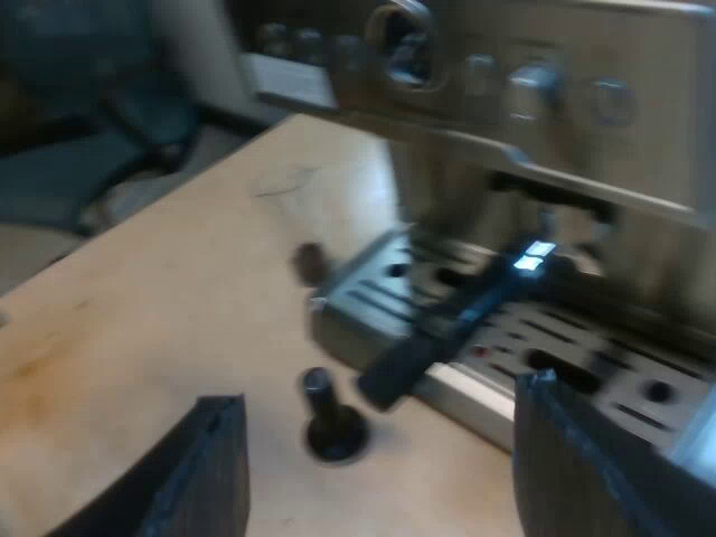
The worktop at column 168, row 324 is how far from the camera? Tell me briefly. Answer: About 657mm from the camera.
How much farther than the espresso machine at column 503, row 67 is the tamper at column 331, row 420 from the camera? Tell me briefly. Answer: Around 187mm deeper.
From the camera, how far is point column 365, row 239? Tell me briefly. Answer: Around 697mm.
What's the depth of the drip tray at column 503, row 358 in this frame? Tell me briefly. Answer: It's 468mm away.
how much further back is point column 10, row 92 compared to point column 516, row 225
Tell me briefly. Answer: Roughly 1516mm.
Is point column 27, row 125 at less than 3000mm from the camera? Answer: yes
